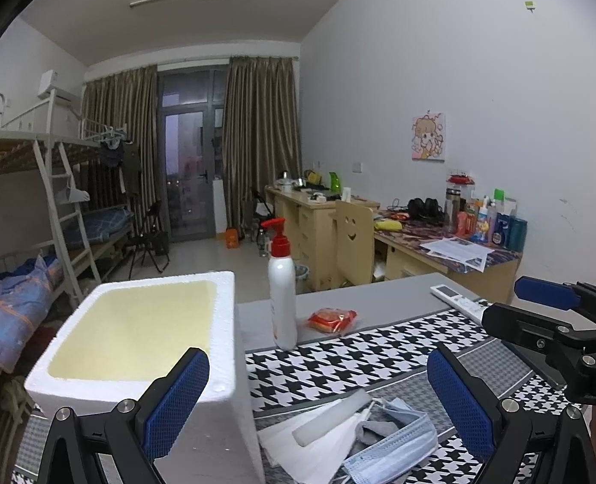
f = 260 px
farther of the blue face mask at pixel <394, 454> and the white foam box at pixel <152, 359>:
white foam box
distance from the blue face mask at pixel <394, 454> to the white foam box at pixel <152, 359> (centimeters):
29.3
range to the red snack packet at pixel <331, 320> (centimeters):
43.4
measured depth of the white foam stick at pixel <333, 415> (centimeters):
25.1
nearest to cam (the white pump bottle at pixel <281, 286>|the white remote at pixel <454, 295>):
white pump bottle
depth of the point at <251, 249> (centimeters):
329.8
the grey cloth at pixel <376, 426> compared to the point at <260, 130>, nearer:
grey cloth at pixel <376, 426>
